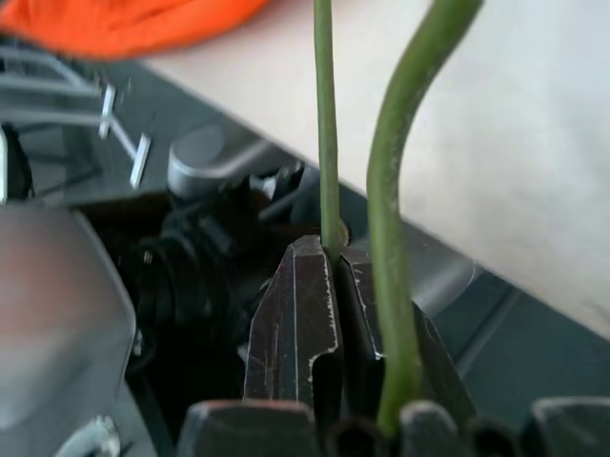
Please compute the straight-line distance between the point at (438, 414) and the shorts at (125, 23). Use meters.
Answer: Best guess: 0.297 meters.
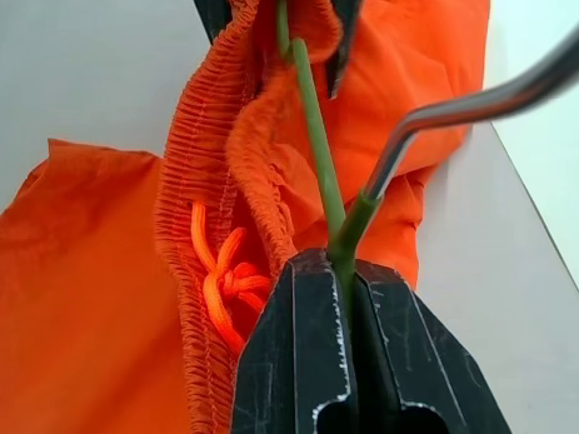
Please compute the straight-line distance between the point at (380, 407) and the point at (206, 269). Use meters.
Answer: Best guess: 0.078 meters.
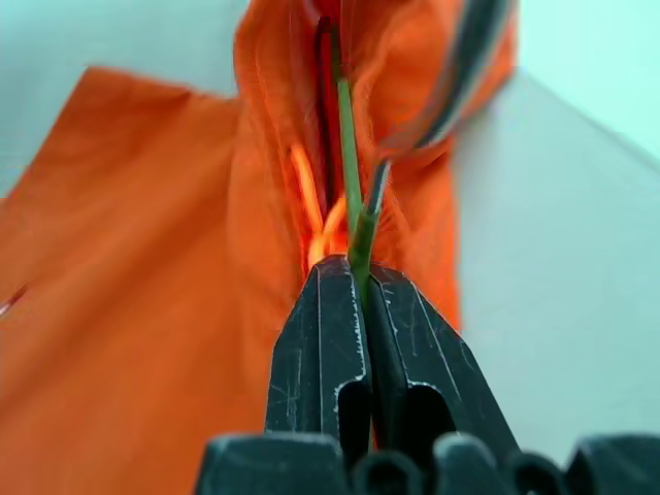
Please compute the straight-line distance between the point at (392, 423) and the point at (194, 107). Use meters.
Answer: Best guess: 0.258 meters.
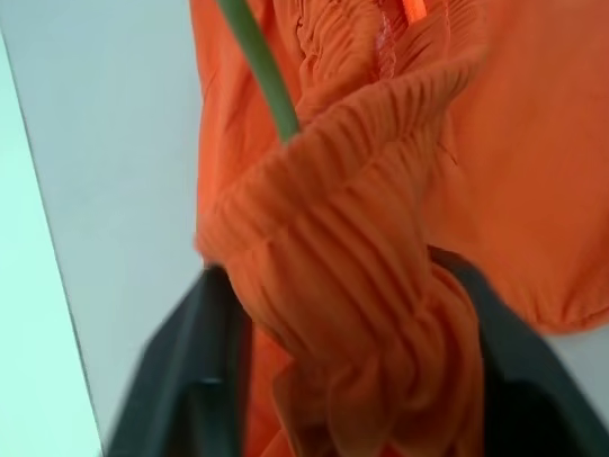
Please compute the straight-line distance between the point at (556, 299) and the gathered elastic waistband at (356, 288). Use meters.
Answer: Best guess: 0.181 meters.
